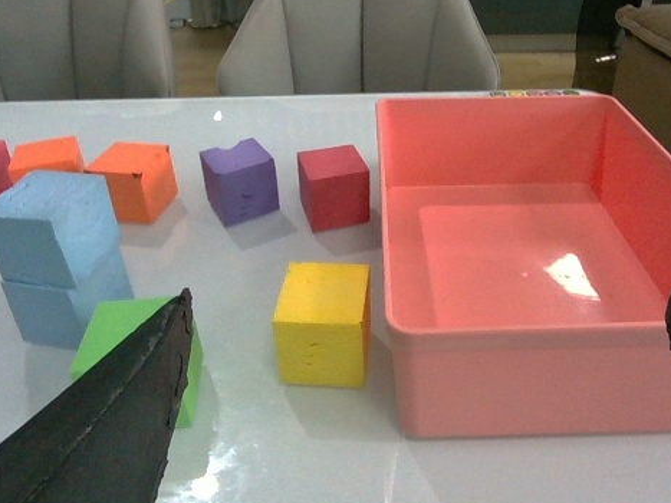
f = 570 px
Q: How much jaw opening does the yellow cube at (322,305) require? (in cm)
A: Probably around 6.2cm.
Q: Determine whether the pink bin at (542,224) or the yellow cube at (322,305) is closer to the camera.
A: The yellow cube is closer.
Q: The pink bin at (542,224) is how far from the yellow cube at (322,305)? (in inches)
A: About 10.8in.
